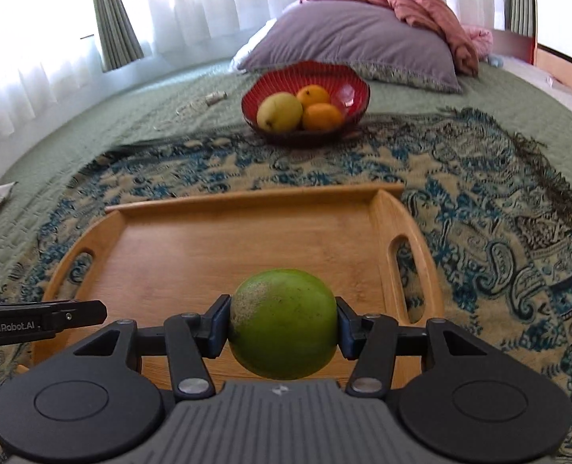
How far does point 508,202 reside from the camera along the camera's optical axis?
10.87 inches

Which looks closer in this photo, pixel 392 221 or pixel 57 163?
pixel 392 221

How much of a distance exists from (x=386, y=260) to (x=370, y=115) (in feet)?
1.199

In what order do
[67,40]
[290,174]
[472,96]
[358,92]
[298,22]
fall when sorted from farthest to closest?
[67,40] → [298,22] → [472,96] → [358,92] → [290,174]

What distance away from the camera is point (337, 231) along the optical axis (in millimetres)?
286

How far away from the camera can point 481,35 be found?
83.0 centimetres

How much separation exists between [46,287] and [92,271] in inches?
3.87

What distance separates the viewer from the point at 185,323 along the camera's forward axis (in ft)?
0.291

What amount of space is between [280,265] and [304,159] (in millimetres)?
206

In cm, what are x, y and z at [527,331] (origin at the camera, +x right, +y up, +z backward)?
(19.7, -8.1, -17.1)

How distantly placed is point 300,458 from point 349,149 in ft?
1.380

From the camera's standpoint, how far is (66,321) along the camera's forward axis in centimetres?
14.8

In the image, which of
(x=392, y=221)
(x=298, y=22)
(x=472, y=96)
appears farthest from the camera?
(x=298, y=22)

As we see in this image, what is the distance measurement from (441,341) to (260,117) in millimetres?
430

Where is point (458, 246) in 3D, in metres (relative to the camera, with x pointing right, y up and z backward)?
(0.166, -0.014, -0.251)

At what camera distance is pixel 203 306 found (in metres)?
0.243

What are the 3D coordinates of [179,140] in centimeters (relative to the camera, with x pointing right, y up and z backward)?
(-19.7, 17.1, -51.0)

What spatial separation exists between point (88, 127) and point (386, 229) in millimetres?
1141

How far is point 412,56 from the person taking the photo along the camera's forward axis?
618 millimetres

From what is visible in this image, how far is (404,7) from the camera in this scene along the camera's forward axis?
656mm

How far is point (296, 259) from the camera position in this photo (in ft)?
0.878

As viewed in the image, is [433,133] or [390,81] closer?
[433,133]

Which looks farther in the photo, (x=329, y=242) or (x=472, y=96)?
(x=472, y=96)
